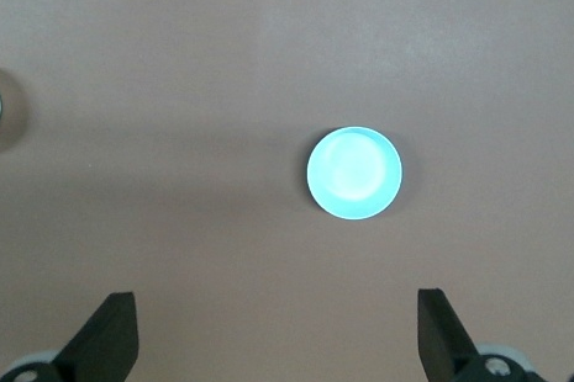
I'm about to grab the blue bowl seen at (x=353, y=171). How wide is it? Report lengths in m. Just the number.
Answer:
0.121
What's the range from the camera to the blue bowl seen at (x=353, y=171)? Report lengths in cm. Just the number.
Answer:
63.3
